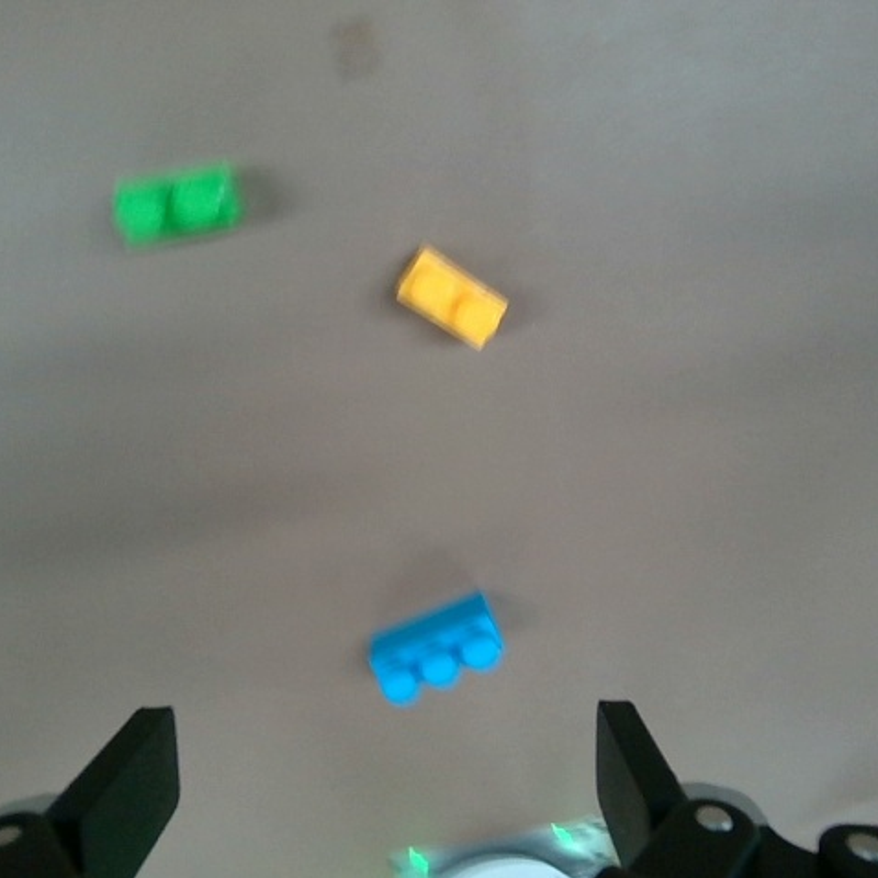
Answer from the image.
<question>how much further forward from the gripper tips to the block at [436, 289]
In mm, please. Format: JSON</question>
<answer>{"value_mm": 277}</answer>
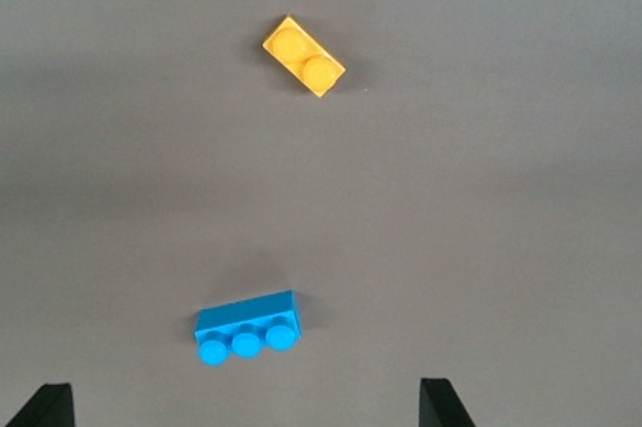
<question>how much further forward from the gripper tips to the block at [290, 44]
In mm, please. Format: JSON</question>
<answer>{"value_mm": 303}</answer>
